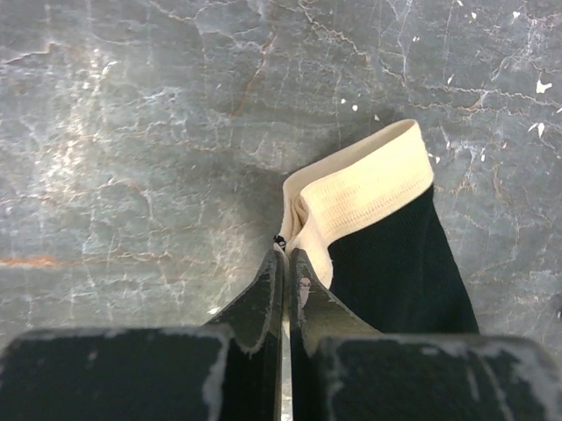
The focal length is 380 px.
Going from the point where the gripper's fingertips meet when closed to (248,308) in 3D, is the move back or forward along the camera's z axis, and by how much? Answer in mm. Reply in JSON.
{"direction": "back", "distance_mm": 61}

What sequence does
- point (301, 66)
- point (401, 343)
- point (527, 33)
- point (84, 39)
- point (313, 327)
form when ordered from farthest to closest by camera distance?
1. point (527, 33)
2. point (301, 66)
3. point (84, 39)
4. point (313, 327)
5. point (401, 343)

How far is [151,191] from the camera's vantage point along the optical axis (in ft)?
0.591

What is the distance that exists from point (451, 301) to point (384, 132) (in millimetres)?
128

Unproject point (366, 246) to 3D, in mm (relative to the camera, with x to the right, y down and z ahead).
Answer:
(47, 20, 209)

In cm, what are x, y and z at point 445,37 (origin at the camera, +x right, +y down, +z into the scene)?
(8.4, -8.8, 19.0)

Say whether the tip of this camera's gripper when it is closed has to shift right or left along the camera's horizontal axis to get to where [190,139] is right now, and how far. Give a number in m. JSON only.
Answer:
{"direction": "left", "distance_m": 0.044}

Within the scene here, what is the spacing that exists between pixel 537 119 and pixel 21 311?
299 mm

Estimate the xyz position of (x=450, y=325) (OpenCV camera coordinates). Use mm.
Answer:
(112, 76, 246)

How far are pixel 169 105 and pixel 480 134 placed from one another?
0.171 metres

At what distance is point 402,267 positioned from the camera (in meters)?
0.219

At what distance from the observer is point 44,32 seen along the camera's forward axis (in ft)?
0.491

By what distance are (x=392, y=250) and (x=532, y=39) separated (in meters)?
0.139

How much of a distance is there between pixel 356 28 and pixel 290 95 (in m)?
0.044

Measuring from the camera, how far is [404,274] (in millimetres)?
220

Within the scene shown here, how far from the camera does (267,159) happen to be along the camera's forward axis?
0.619 feet

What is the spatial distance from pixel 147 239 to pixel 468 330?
213mm

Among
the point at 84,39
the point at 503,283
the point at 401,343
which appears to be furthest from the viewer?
the point at 503,283

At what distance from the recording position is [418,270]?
223 mm

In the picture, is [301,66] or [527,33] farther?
[527,33]

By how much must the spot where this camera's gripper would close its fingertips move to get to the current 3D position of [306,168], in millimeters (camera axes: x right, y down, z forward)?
(11, -40, 42)

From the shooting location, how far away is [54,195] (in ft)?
0.559

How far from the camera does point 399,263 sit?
217 millimetres

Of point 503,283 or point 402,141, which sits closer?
point 402,141

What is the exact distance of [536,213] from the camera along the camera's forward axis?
9.71 inches

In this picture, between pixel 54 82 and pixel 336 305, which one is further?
pixel 54 82

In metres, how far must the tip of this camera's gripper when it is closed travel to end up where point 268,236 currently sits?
0.055
